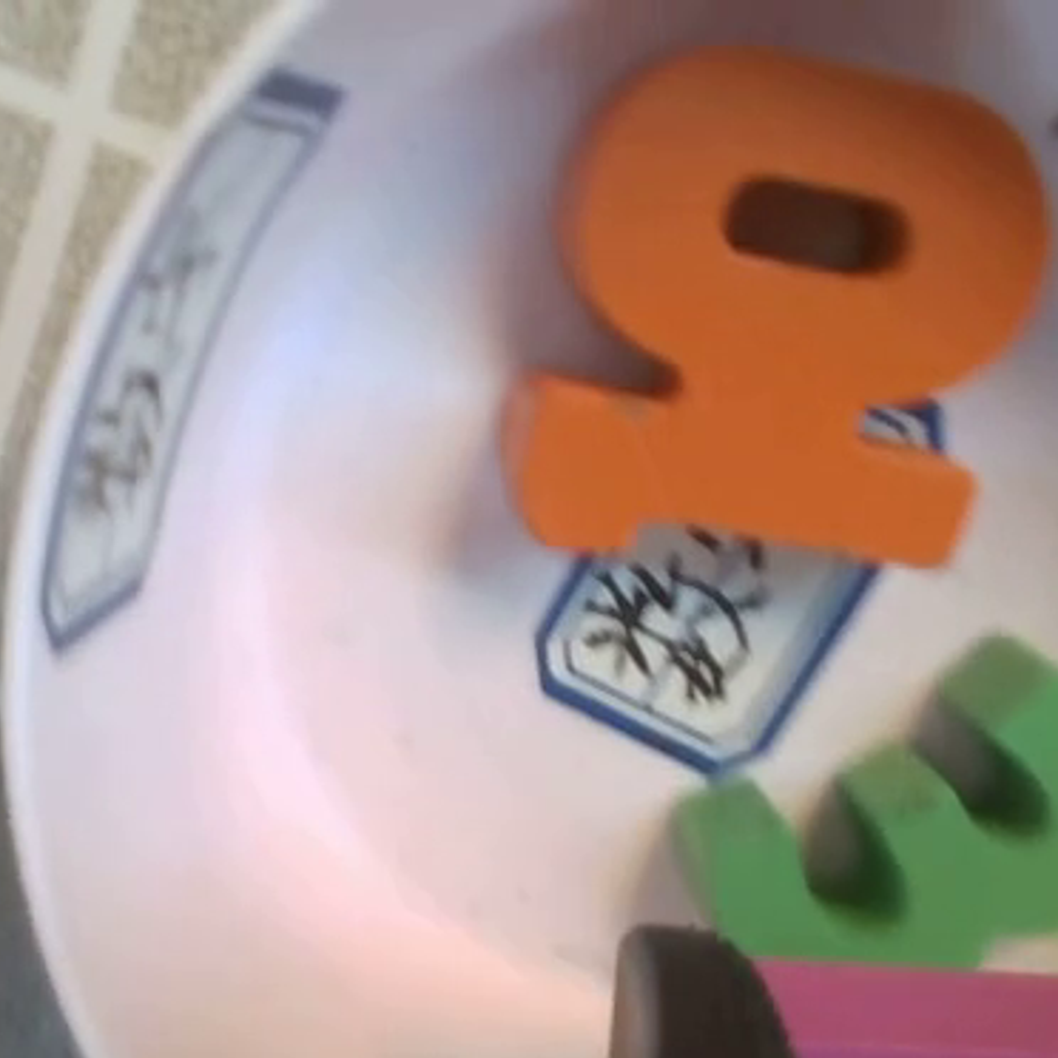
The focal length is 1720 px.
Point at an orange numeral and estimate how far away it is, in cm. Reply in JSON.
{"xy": [777, 288], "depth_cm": 13.0}
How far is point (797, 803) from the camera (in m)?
0.15
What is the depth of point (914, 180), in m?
0.13
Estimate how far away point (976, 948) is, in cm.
14.5
